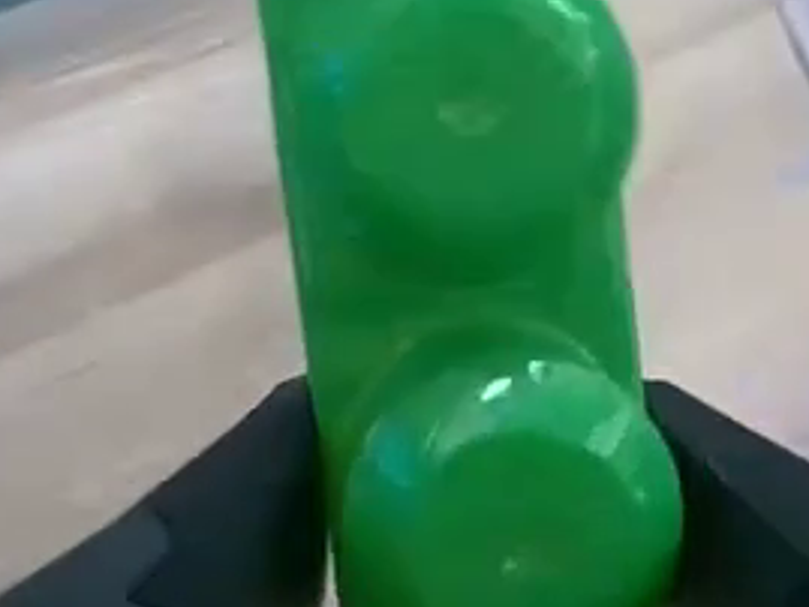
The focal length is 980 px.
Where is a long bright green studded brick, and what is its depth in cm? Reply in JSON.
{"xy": [452, 103], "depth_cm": 8.0}
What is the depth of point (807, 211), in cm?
30.8
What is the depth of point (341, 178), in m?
0.084
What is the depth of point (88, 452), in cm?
25.5
